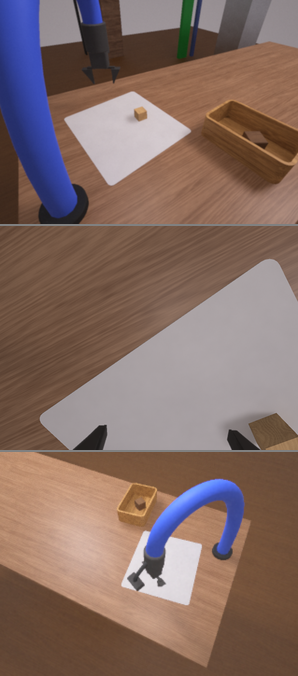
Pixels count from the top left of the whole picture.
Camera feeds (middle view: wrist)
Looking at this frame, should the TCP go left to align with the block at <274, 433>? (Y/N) N
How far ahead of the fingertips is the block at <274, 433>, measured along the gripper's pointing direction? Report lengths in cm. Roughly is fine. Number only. 7
